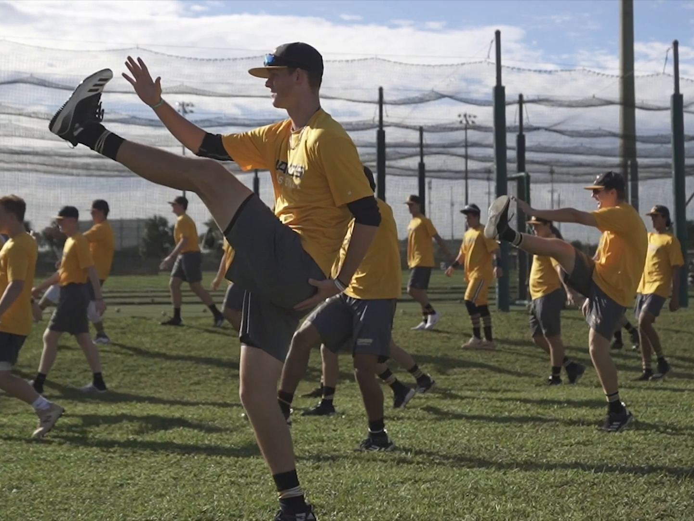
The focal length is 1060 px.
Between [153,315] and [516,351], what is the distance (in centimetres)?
707

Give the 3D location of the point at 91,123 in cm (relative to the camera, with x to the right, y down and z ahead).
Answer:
(-115, -61, 478)

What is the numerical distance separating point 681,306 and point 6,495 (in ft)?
53.9

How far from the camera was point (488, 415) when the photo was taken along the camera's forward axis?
9.27 meters

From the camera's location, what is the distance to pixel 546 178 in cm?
2337

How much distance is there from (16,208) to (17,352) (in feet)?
4.10

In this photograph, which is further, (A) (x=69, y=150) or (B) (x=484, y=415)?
(A) (x=69, y=150)

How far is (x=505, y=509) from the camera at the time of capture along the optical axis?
528 cm

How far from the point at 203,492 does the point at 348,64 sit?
50.6 feet

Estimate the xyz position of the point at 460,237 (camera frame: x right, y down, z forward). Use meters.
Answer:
(2.89, -0.58, 26.74)

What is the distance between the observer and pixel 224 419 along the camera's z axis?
368 inches

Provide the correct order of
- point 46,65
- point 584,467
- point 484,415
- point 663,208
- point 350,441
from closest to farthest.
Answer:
1. point 584,467
2. point 350,441
3. point 484,415
4. point 663,208
5. point 46,65

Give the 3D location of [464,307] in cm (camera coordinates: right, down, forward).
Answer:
(236, 93, 2111)

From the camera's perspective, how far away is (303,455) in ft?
23.5

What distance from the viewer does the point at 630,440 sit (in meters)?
7.39

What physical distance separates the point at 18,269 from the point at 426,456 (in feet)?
12.5

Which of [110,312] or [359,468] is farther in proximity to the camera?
[110,312]

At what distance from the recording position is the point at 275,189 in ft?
17.2

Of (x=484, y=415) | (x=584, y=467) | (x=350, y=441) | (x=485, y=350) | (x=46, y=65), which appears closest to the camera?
(x=584, y=467)

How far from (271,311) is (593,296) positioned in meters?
4.19

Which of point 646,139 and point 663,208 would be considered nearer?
point 663,208

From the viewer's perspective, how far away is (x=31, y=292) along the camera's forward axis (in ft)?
30.5

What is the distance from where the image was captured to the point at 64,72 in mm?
19186
